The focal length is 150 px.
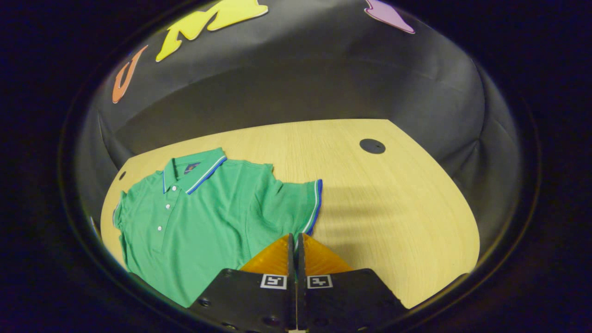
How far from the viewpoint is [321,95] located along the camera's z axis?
0.288 m

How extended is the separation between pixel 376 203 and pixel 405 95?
0.337 meters

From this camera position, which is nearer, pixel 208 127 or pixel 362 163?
pixel 362 163

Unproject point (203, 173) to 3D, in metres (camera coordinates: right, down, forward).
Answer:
(-0.169, 0.006, 0.227)

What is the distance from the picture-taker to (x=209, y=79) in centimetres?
21.8

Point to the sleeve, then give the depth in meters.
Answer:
[296, 203], 0.183 meters

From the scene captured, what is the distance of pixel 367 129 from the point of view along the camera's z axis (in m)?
0.310

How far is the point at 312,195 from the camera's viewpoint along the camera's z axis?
0.186 m

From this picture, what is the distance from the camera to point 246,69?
21.7cm

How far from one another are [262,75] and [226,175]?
233 mm

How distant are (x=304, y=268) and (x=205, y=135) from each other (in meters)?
0.422

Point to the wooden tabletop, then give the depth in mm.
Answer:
(393, 194), 179 mm

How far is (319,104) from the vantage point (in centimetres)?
31.0

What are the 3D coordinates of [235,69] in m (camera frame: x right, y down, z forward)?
(-0.125, -0.233, 0.212)

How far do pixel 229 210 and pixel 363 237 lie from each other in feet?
0.560

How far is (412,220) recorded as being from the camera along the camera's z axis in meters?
0.144

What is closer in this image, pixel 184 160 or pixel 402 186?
pixel 402 186

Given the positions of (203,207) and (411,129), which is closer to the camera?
(203,207)

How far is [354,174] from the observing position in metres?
0.214
